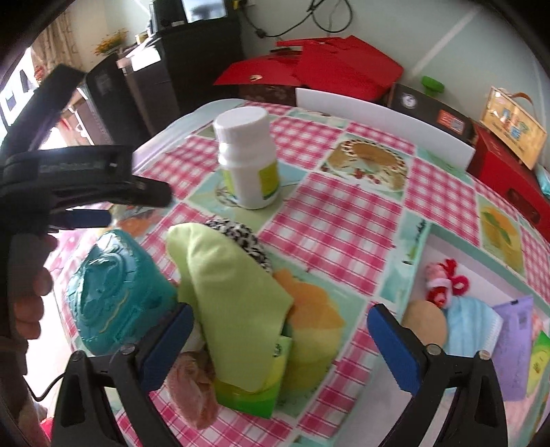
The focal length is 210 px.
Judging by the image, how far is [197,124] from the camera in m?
0.37

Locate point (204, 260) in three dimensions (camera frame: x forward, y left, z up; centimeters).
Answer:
(15.4, 5.7, -1.4)

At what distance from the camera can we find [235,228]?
0.586 ft

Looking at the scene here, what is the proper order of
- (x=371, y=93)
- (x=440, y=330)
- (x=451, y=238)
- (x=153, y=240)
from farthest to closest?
(x=371, y=93) → (x=153, y=240) → (x=451, y=238) → (x=440, y=330)

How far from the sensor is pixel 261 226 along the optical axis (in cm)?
22.1

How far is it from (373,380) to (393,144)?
0.33 metres

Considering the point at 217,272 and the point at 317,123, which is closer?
the point at 217,272

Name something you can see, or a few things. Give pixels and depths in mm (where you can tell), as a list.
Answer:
- spotted scrunchie (241, 237): 176 mm
- blue face mask (471, 323)
- green packet (251, 395): 115 mm
- counter (344, 220): 216 mm
- white bottle (248, 158): 177 mm
- green cloth (234, 296): 144 mm

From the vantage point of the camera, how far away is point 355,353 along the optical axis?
143mm

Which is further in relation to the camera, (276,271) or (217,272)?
(276,271)

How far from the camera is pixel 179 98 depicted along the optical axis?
515 millimetres

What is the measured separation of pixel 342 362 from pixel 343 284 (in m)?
0.07

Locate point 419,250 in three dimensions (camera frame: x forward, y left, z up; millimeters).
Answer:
(157, -123, -7)

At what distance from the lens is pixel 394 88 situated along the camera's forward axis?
0.28m

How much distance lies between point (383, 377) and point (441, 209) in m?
0.21

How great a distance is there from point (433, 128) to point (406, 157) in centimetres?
12.9

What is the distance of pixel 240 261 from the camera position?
157 millimetres

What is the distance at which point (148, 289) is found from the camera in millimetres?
106
